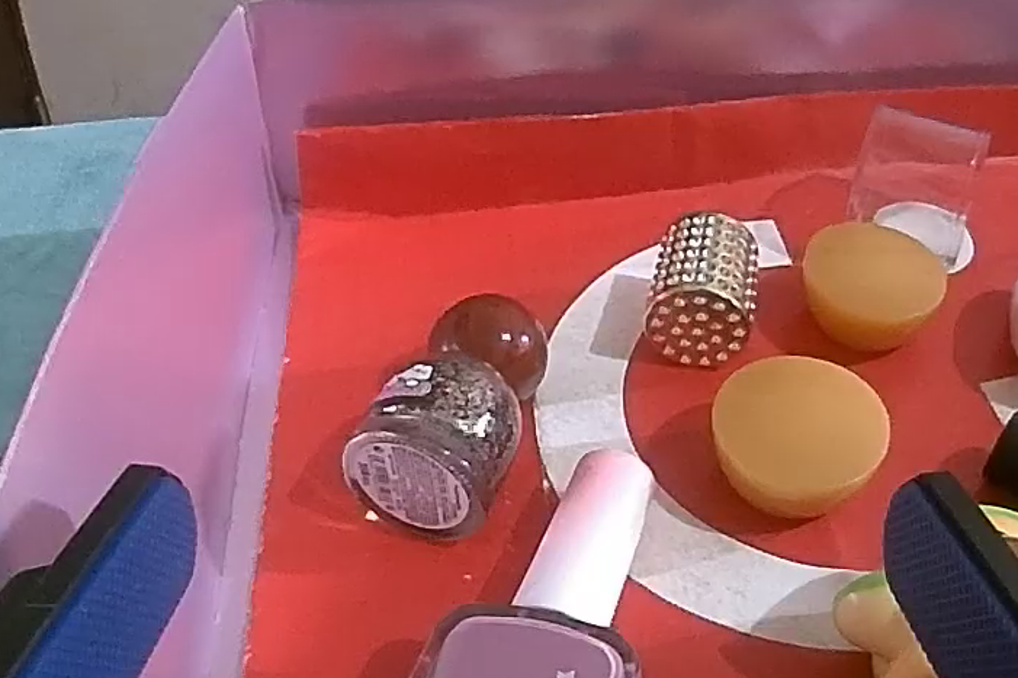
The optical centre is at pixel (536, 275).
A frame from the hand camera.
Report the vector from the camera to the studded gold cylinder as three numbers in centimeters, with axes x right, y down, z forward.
[4.0, 0.8, 20.5]
